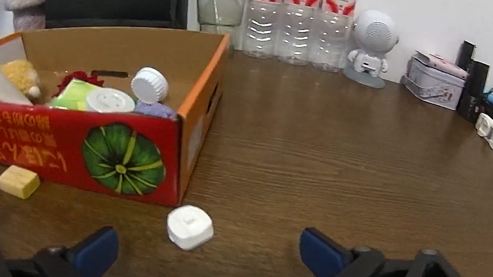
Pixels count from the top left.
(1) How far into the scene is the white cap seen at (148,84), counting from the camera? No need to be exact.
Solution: Roughly 31 centimetres.
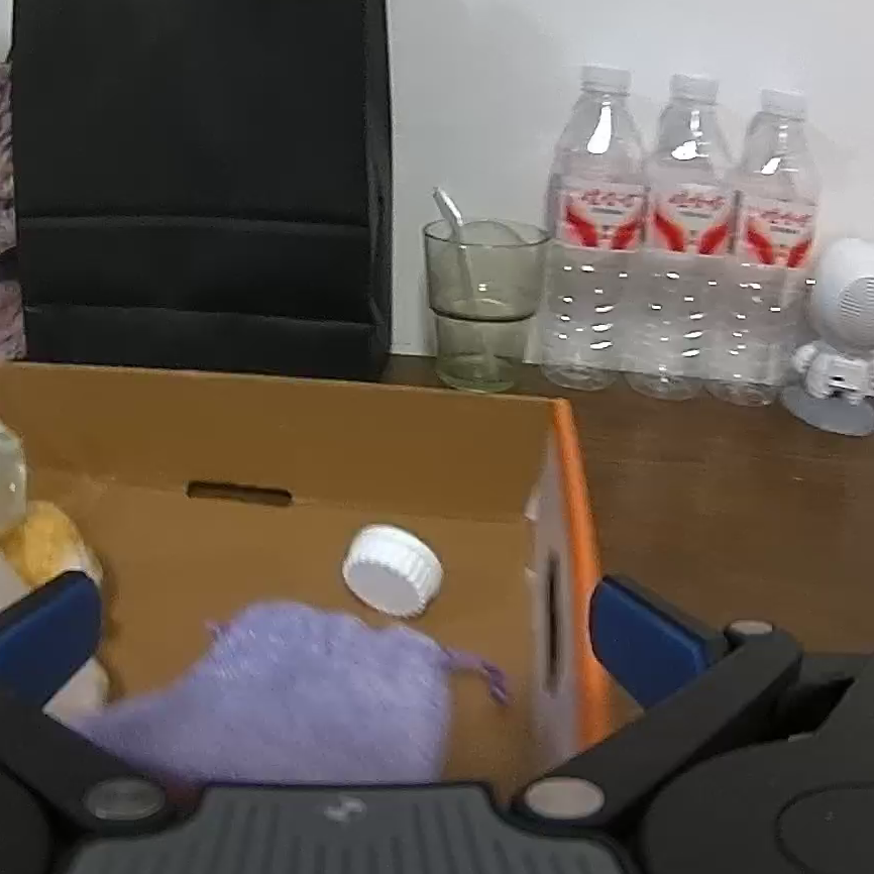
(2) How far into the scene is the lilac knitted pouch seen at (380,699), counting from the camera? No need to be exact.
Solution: Roughly 23 centimetres.
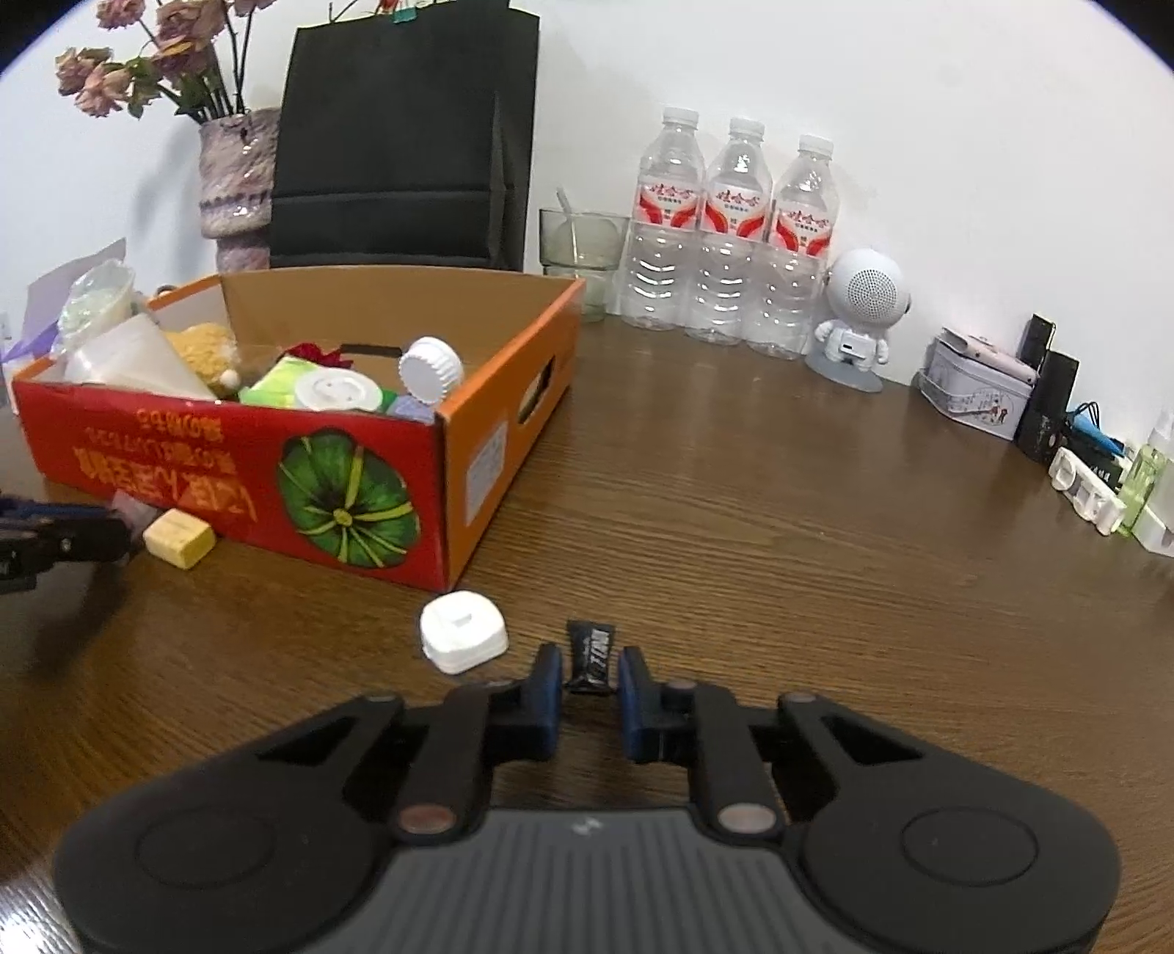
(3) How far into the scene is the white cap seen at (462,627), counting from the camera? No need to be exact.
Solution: Roughly 17 centimetres.
